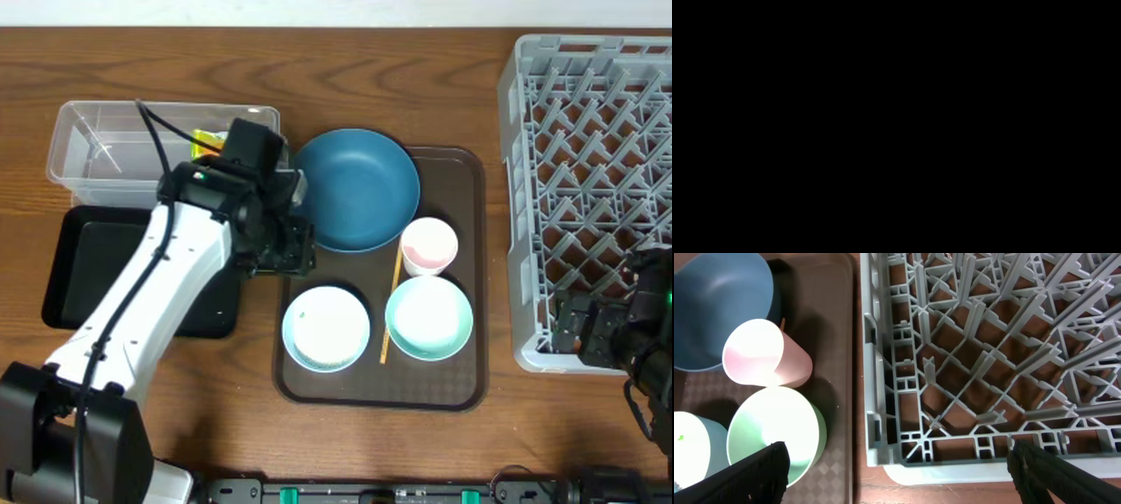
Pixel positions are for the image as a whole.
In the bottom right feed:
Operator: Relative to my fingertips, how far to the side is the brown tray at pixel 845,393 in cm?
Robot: Left by 6.9 cm
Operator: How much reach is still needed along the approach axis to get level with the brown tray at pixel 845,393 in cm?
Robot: 19.9 cm
